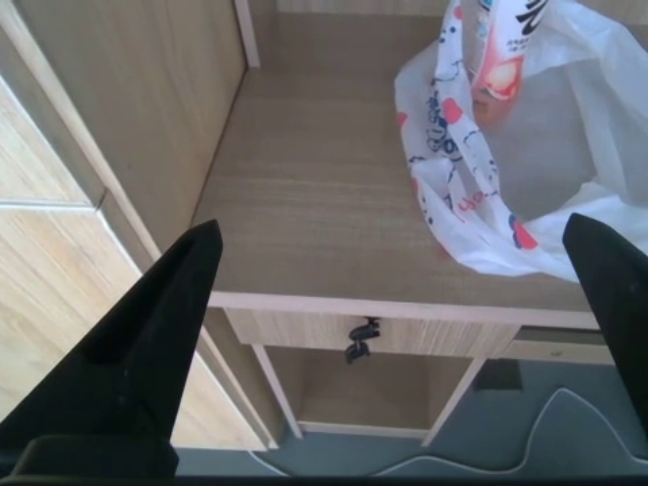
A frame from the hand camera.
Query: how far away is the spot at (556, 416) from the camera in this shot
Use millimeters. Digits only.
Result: 942
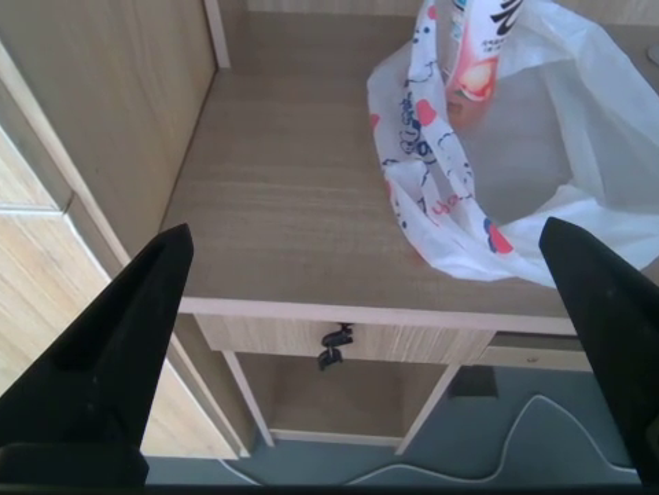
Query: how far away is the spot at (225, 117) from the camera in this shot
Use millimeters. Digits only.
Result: 498
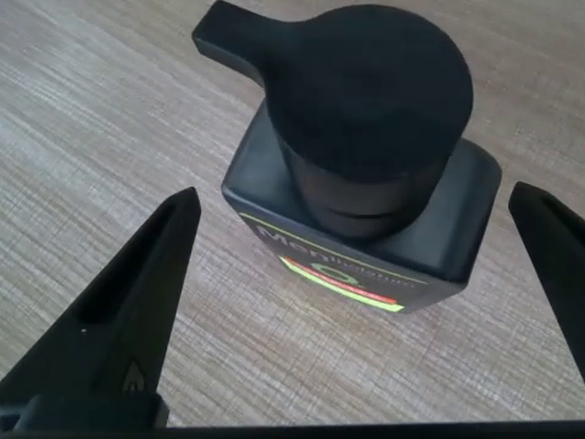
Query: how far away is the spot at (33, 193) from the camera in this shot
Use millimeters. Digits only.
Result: 226
